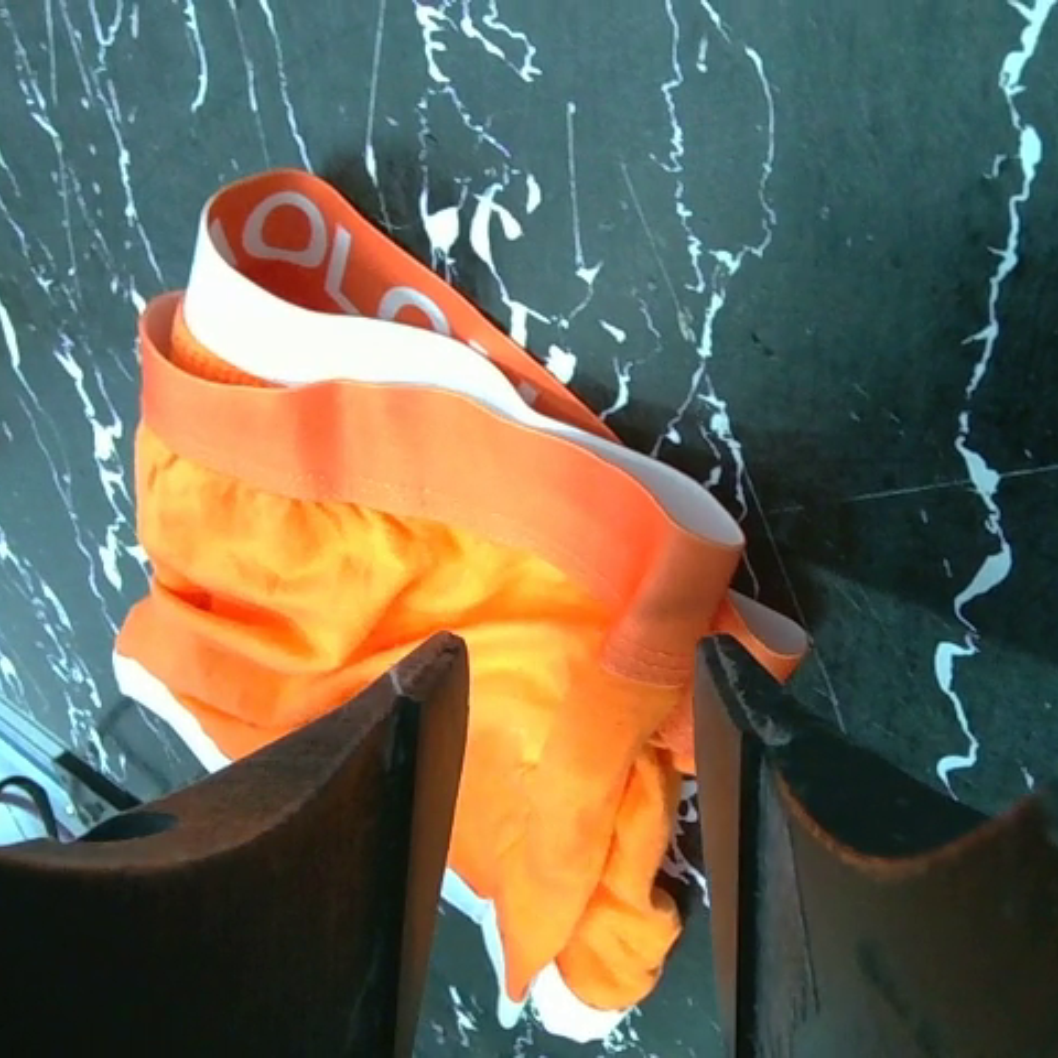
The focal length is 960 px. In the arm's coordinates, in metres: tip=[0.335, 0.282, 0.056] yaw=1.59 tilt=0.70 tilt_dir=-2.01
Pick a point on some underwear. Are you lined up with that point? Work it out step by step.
Underwear: at (393, 497)
Where the gripper would land if lowered straight down: (635, 601)
Offset right in the picture: about -0.062 m
Offset up in the picture: about -0.004 m
Picture right, in the arm's axes = (cos(yaw), sin(yaw)) = (cos(1.59), sin(1.59)) = (-0.019, 1.000)
Picture up, in the arm's axes = (-sin(yaw), cos(yaw)) = (-1.000, -0.019)
Move = offset right * picture right + offset up * picture up = -0.062 * (-0.019, 1.000) + (-0.004) * (-1.000, -0.019) = (0.005, -0.062) m
New position = tip + move = (0.335, 0.282) + (0.005, -0.062) = (0.340, 0.220) m
Length of the move = sqrt(0.005^2 + (-0.062)^2) = 0.062 m
Lined up (within 0.02 m)? 0.062 >= 0.02, so no
